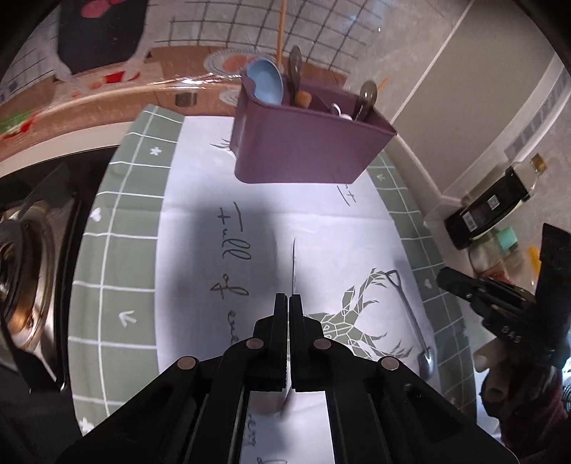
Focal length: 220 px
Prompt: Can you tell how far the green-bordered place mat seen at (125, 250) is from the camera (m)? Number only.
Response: 0.154

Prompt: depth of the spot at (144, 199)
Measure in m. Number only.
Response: 0.185

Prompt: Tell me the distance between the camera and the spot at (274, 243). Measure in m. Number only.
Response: 0.217

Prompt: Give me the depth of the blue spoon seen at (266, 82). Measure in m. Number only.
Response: 0.190

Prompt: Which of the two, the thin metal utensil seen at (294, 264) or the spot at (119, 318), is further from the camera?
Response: thin metal utensil seen at (294, 264)

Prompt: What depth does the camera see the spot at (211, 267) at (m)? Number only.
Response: 0.184

